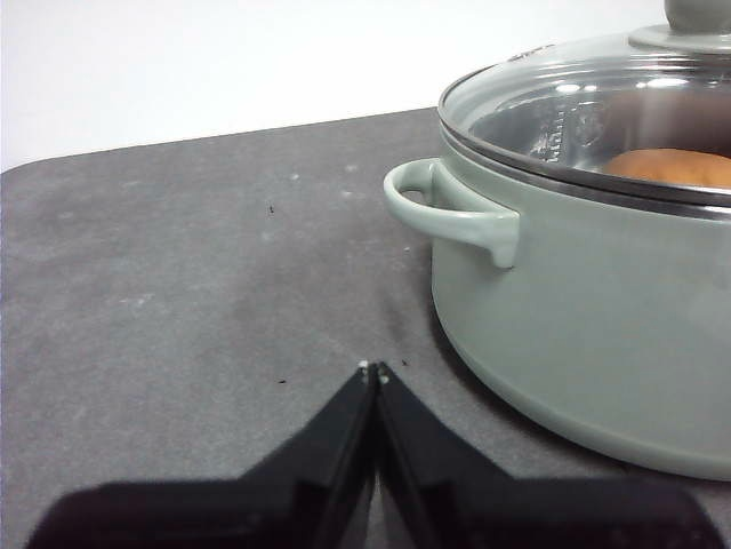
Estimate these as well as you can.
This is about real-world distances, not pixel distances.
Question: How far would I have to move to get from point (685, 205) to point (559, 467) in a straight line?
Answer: about 13.6 cm

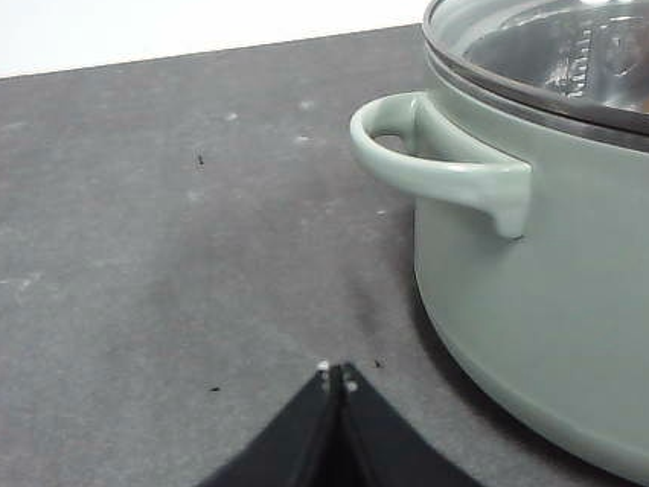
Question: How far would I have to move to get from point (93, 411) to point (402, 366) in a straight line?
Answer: about 13.4 cm

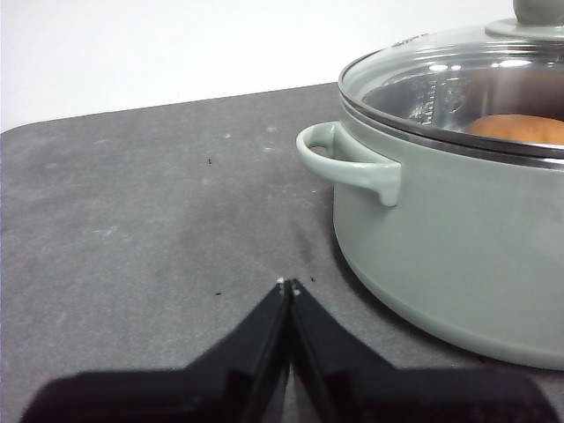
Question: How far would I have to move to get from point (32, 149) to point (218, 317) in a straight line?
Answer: about 48.3 cm

